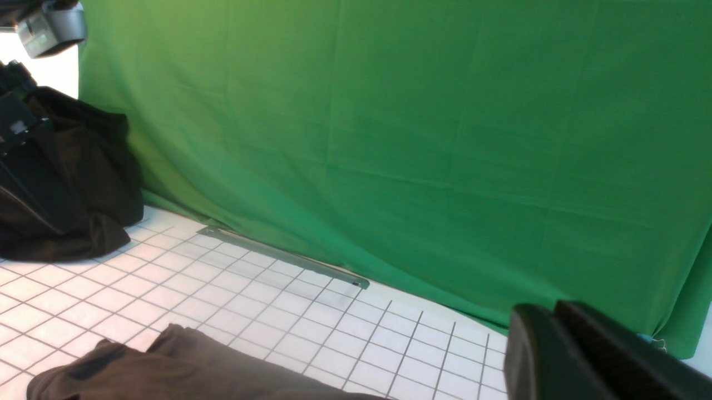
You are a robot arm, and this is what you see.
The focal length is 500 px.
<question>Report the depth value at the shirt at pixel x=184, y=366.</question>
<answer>Around 500 millimeters.</answer>
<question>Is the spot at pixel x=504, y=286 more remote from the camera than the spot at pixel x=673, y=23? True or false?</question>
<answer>true</answer>
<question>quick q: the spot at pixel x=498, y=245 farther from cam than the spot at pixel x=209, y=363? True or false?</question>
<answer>true</answer>
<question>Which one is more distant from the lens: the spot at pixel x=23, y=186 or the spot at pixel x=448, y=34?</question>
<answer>The spot at pixel x=448, y=34 is further.</answer>
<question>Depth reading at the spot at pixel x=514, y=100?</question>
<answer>Depth: 661 millimeters.</answer>
